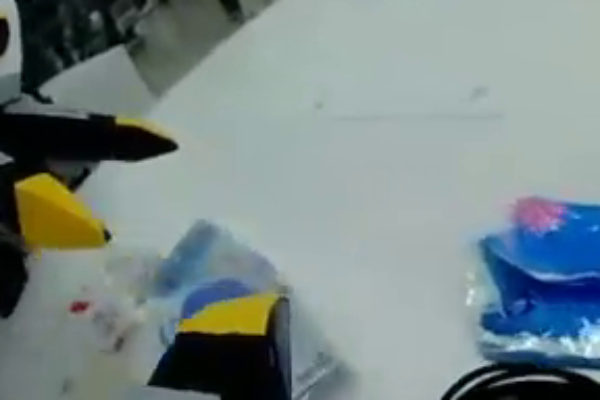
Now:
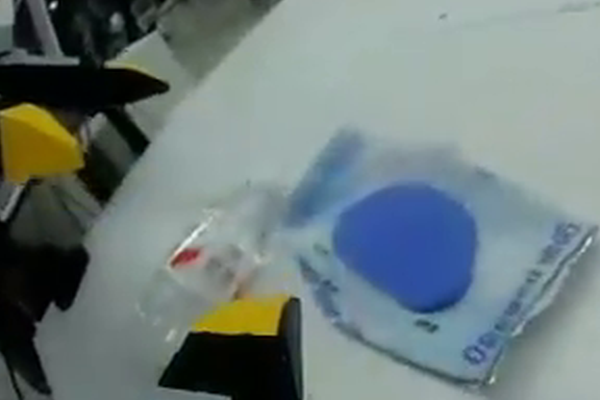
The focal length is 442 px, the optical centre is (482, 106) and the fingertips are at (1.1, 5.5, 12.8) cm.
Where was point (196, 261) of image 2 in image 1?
[86, 312]
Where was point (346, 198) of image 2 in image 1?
[195, 282]
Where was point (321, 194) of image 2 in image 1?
[180, 274]
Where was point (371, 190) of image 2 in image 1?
[212, 280]
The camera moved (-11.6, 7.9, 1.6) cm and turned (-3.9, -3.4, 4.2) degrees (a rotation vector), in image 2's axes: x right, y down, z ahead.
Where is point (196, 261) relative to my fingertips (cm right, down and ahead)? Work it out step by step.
Match in image 1: (86, 312)
Lens distortion: too large to triangulate
Depth by eye ≈ 24.4 cm
Right of the camera ≈ -19.7 cm
Down from the camera ≈ 10.7 cm
From the fingertips = (right, down, depth) − fingertips = (-19.7, 10.7, 24.4) − (1.1, 5.5, 12.8) = (-20.8, 5.2, 11.6) cm
Is that point where the fingertips would close? no
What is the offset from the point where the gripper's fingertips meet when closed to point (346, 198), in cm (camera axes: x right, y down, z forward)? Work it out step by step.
Match in image 1: (195, 282)
Lens distortion: too large to triangulate
Depth by eye ≈ 30.0 cm
Right of the camera ≈ -9.7 cm
Down from the camera ≈ 6.6 cm
From the fingertips = (right, down, depth) − fingertips = (-9.7, 6.6, 30.0) − (1.1, 5.5, 12.8) = (-10.8, 1.1, 17.2) cm
Is that point where the fingertips would close? no
